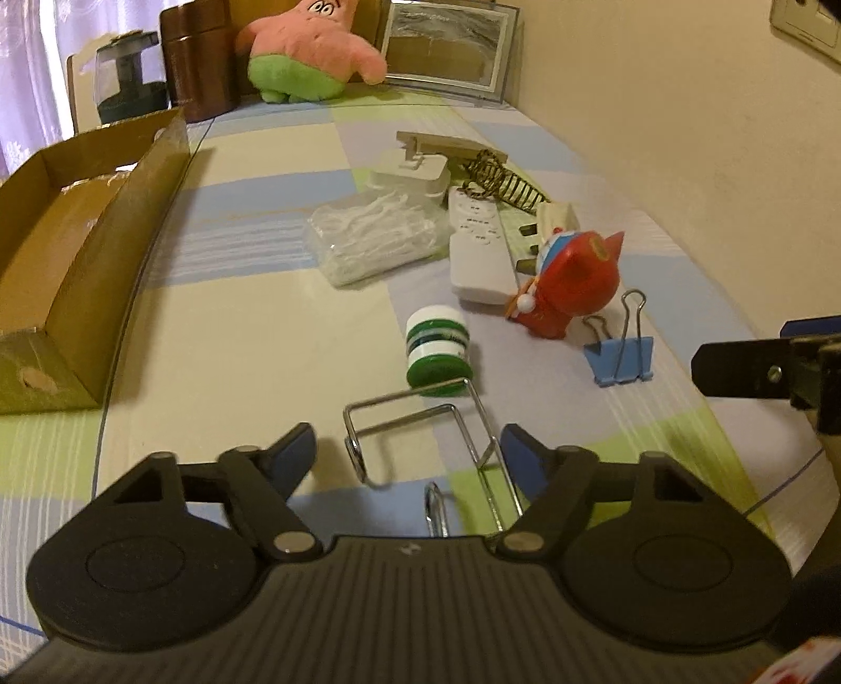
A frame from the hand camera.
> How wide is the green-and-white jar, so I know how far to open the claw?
2.9 centimetres
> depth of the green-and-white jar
17.6 centimetres
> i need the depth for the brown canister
36.0 centimetres
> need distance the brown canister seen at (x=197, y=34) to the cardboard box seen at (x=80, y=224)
32.0 centimetres
